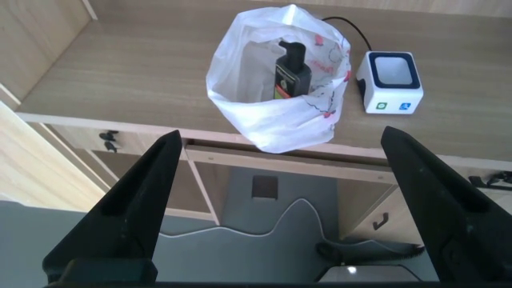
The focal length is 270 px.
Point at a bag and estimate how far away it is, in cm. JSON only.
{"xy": [285, 124], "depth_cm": 42.1}
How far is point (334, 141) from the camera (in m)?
0.485
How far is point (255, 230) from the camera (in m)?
1.103
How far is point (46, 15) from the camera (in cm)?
57.0
